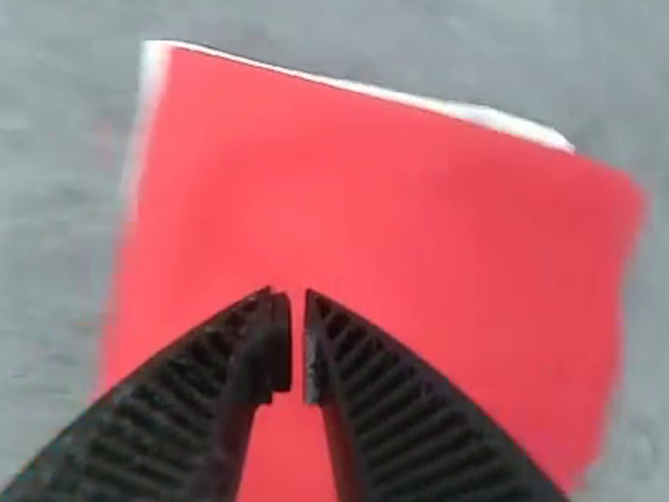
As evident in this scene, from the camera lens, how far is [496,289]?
0.885 ft

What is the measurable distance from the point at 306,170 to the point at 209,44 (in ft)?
0.264

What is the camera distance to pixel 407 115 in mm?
262

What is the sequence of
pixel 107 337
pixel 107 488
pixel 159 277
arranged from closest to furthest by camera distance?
pixel 107 488 < pixel 159 277 < pixel 107 337

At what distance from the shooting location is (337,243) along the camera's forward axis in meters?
0.259

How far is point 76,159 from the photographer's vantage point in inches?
11.20

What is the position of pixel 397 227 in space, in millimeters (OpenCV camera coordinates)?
(23, -8, 263)

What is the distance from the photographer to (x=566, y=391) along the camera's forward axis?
0.278 meters

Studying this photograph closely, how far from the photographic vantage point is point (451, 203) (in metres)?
0.266

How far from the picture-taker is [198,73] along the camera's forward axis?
0.254m

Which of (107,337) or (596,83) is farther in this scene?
(596,83)

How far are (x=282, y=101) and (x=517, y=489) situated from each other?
0.623 feet

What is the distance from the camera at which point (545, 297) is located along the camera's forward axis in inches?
10.78

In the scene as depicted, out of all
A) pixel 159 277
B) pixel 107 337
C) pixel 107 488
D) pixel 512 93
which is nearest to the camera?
pixel 107 488

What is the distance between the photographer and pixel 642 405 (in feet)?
1.159

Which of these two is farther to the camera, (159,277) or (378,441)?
(159,277)

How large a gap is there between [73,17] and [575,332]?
227mm

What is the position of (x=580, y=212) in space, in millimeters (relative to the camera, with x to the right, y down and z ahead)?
(92, -14, 275)

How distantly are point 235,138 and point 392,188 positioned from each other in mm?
58

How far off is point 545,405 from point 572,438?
0.058 ft

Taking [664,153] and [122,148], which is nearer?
[122,148]

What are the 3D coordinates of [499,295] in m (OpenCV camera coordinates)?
(0.060, 0.016, 0.270)

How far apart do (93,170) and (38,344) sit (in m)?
0.069
